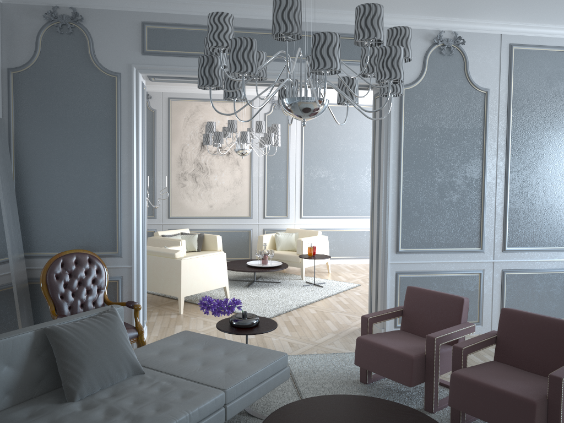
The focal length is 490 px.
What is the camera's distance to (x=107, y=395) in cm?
227

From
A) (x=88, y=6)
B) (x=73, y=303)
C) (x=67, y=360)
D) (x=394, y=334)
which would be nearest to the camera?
(x=67, y=360)

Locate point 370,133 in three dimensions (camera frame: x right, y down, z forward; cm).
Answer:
(144, -112, 790)

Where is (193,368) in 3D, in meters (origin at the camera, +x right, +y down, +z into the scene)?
(-0.47, 0.88, 2.59)

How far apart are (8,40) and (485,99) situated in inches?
153

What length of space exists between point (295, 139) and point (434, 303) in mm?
4831

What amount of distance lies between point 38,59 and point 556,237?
4.62 m

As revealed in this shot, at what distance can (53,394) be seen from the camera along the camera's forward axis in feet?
7.37

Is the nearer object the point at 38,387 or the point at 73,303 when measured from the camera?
the point at 38,387

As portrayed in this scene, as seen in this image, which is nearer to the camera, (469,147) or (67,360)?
(67,360)

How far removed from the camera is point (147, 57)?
151 inches

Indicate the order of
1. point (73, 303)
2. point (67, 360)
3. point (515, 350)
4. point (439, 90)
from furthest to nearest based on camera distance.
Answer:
point (439, 90)
point (73, 303)
point (515, 350)
point (67, 360)

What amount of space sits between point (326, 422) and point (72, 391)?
1159 millimetres

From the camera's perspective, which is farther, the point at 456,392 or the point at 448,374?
the point at 448,374

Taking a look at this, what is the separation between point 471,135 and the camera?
4.28 m

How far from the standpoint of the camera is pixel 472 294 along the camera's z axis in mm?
4356

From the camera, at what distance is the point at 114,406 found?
2130 millimetres

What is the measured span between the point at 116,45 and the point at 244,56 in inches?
89.9

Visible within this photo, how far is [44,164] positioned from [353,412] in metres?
2.88

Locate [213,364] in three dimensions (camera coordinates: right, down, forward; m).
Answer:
(-0.37, 0.87, 2.65)

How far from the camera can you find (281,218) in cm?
775

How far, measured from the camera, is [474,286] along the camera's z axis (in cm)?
435

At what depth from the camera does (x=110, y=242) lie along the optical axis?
152 inches
